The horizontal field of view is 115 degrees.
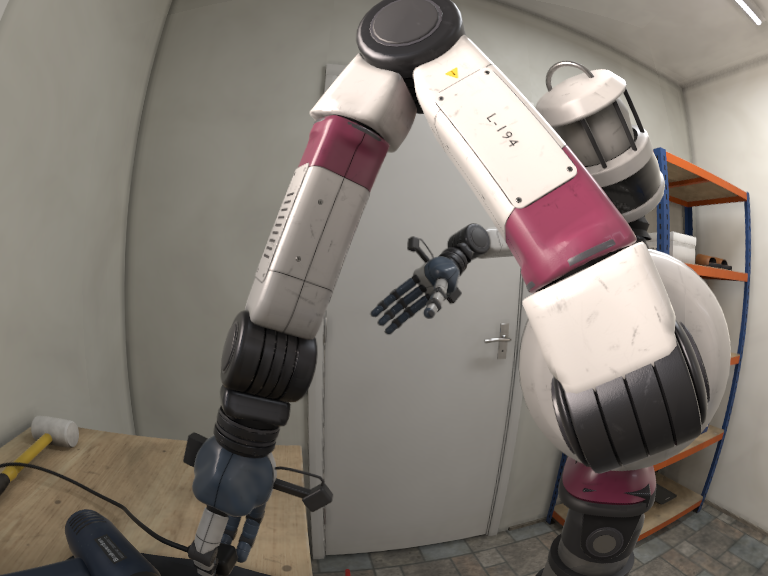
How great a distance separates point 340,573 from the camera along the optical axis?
1302 millimetres

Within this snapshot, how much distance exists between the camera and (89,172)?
0.85 m

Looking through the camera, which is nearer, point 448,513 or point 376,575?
point 376,575

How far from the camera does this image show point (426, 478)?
1483 millimetres

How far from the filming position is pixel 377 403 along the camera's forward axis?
141.3 centimetres

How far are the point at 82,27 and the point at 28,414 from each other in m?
0.97

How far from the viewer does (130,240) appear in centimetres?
117.0

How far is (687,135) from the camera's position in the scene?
1770 mm

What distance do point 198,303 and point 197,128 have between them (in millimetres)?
636

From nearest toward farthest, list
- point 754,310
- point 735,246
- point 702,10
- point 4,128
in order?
point 4,128
point 702,10
point 754,310
point 735,246

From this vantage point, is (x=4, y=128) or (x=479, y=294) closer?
(x=4, y=128)

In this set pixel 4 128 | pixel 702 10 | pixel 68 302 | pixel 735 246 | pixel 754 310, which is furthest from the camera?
pixel 735 246

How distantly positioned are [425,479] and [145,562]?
1.39m

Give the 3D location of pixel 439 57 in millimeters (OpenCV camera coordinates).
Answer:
(45, -187, 271)

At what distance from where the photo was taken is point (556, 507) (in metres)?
1.63

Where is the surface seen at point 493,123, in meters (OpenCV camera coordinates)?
(0.078, -0.118, 0.250)

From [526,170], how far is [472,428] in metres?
1.47

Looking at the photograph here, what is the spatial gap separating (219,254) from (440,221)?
81.6cm

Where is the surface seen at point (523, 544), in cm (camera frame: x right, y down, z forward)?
(67.3, 123.7, 147.9)

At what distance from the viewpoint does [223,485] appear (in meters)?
0.28

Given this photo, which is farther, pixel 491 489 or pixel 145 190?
pixel 491 489

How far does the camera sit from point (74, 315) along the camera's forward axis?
827 millimetres

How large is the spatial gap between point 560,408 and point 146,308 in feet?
4.51
